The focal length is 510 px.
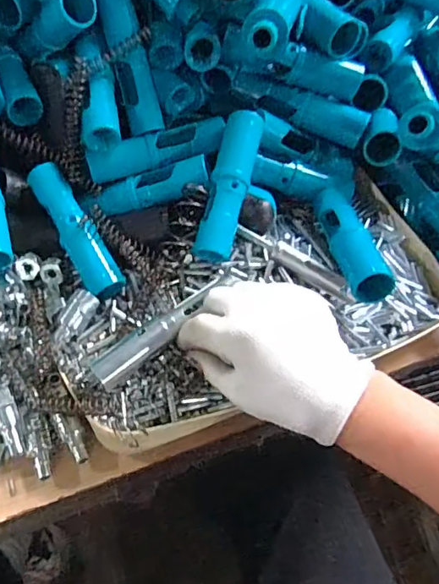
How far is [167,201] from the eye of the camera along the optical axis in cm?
43.0

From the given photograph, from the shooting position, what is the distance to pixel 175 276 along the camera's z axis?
0.415 metres

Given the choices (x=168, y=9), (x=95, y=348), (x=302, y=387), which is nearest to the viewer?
(x=302, y=387)

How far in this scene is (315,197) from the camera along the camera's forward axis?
18.69 inches

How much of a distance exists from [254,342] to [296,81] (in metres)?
0.265

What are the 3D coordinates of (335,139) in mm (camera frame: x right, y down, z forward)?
(100, -135, 475)

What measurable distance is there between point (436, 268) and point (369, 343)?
109 millimetres

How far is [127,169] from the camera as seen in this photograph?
432 mm

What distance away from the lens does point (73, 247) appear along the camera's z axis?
15.86 inches

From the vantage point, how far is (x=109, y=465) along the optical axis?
380 mm

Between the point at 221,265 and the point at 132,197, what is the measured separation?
9.8cm

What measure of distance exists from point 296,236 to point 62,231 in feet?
0.672

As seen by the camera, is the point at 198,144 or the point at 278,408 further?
the point at 198,144

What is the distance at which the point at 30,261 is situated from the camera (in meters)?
0.428

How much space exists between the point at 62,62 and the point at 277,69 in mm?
188

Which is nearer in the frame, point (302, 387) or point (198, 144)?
point (302, 387)

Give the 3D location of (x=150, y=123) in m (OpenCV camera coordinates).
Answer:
(-0.063, -0.146, 0.446)

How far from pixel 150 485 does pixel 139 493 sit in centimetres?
2.8

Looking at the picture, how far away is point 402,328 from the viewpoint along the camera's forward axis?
0.444 metres

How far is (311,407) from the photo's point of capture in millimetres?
319

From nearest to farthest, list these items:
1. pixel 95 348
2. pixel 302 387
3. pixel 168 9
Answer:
1. pixel 302 387
2. pixel 95 348
3. pixel 168 9

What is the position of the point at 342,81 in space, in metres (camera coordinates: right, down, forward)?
(0.103, -0.180, 0.463)

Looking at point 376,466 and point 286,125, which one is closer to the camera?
point 376,466
